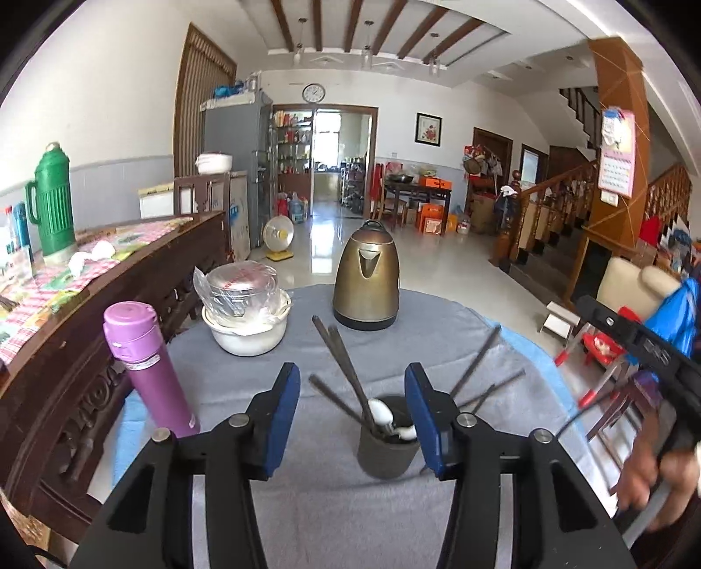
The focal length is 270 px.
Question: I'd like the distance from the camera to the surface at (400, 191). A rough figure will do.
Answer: 13ft

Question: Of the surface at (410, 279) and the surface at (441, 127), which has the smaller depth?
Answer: The surface at (410, 279)

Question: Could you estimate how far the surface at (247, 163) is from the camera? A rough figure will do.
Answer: 7ft

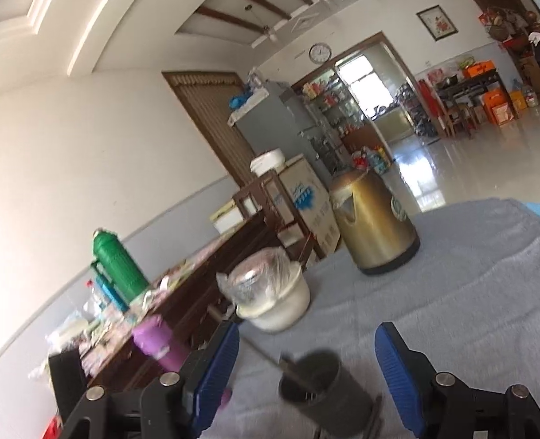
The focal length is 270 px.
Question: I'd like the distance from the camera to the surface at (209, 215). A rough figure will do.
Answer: 7ft

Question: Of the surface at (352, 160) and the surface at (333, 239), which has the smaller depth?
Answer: The surface at (333, 239)

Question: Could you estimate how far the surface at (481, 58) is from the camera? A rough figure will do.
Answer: 9ft

